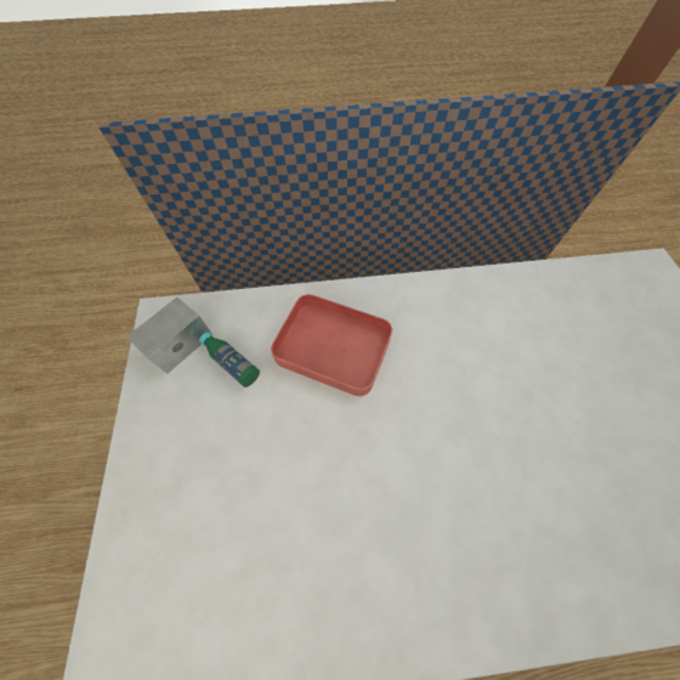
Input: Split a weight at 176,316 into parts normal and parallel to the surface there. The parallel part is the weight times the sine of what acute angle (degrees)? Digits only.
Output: 0
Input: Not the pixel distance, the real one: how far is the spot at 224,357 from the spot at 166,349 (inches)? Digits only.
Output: 5
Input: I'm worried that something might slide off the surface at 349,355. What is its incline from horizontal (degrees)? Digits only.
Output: 0
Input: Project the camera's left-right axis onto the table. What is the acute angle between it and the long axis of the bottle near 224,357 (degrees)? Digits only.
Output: 40
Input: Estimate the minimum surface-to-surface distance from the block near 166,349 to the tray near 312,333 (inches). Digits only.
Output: 6
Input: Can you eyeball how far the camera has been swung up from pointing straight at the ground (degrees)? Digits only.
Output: 28
